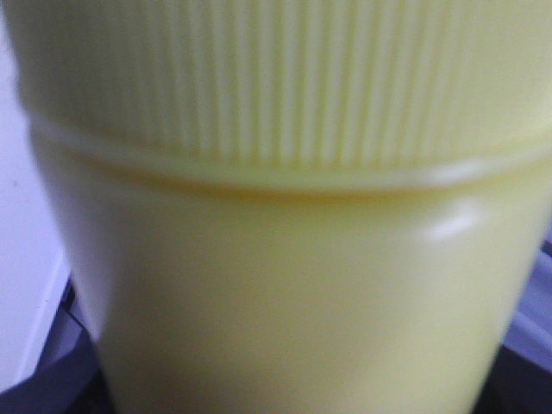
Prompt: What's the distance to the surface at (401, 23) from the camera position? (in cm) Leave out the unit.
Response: 4.0

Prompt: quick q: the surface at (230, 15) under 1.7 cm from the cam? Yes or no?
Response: No

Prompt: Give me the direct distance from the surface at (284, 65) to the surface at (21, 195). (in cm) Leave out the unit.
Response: 32.9

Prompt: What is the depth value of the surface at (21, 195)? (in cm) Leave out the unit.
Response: 31.2

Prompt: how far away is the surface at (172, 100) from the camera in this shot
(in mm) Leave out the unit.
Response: 42

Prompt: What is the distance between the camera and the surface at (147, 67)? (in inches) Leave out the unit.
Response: 1.6

